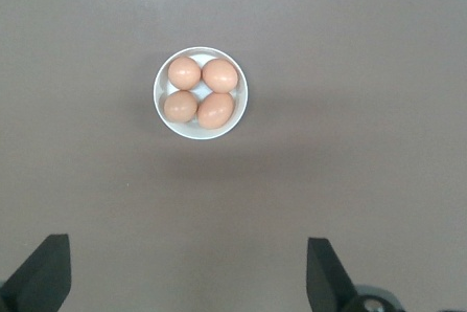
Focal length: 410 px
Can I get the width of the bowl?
12.1 centimetres.
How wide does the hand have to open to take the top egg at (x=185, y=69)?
3.9 centimetres.
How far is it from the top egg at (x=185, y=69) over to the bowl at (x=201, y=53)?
4.7 centimetres.
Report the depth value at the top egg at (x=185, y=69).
50.4 centimetres.
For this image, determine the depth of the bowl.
54.0 centimetres.
